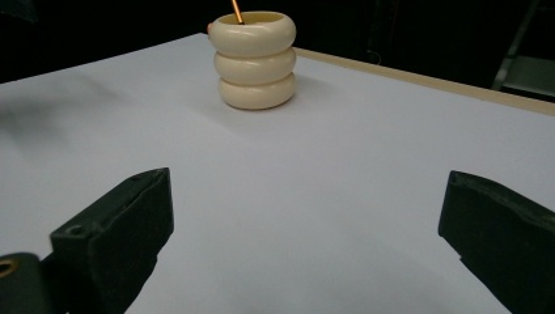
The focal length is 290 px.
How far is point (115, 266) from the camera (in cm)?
6.1
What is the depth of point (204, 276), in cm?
17.8
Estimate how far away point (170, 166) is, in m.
0.27
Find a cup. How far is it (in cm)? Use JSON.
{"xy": [255, 56], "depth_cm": 31.0}
